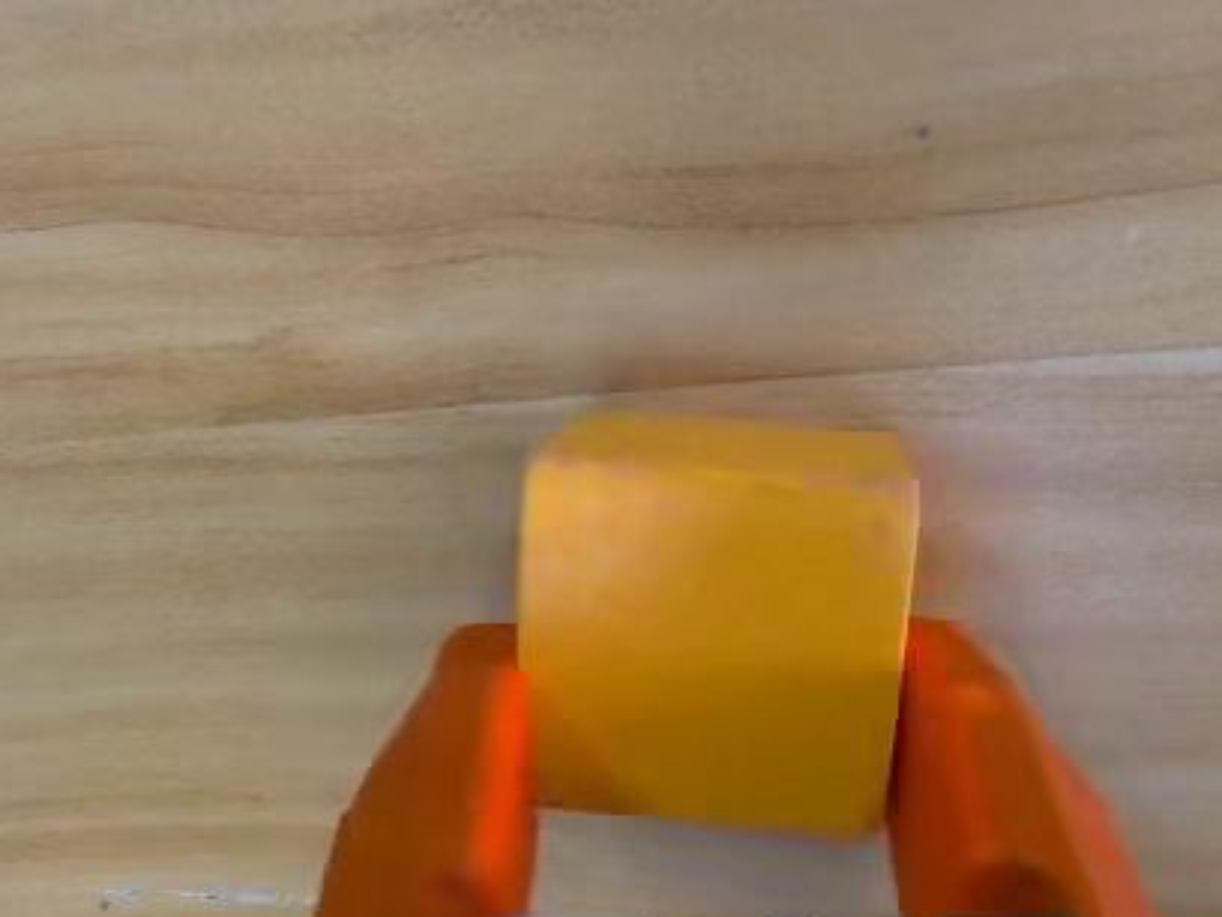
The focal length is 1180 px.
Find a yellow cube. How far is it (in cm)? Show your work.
Location: (714, 567)
Endpoints: (519, 606), (904, 638)
Apparent size = sqrt((904 - 519)**2 + (638 - 606)**2) = 386 px
Actual size ~ 4.1 cm
Distance = focal length * actual size / apparent size = 1180 * 4.1 / 386 = 12.5 cm
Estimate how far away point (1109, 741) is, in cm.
16.0
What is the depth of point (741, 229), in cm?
14.7
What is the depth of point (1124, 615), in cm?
15.5
